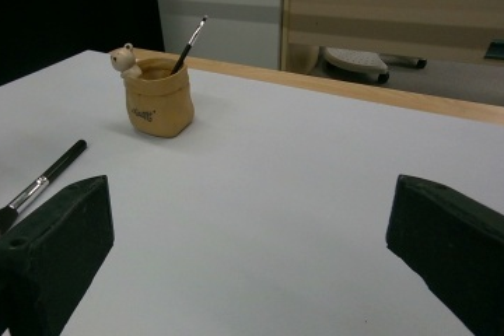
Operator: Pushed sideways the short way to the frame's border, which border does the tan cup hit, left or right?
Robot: left
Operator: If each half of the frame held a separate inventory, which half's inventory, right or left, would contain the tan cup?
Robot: left
